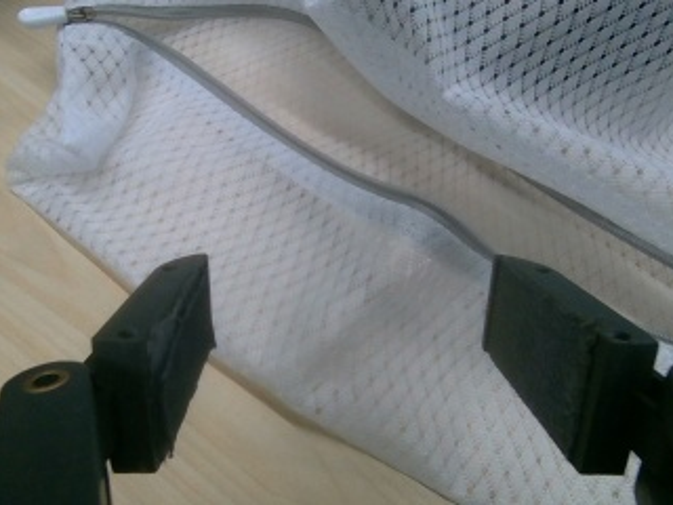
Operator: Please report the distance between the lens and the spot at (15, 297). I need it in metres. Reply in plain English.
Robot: Roughly 0.159 meters from the viewpoint.
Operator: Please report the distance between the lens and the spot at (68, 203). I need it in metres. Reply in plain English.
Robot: Roughly 0.173 meters from the viewpoint.
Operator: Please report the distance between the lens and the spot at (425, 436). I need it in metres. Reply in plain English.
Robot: Roughly 0.144 meters from the viewpoint.
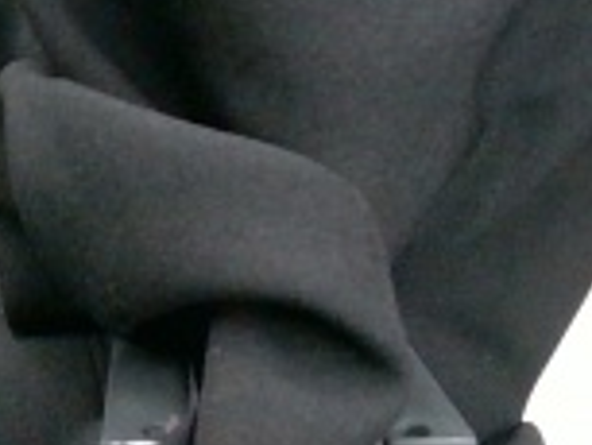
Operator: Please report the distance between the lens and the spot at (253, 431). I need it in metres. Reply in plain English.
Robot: Roughly 0.077 meters from the viewpoint.
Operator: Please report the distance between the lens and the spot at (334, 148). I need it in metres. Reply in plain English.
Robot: Roughly 0.094 meters from the viewpoint.
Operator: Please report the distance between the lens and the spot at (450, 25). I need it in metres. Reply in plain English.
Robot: Roughly 0.098 meters from the viewpoint.
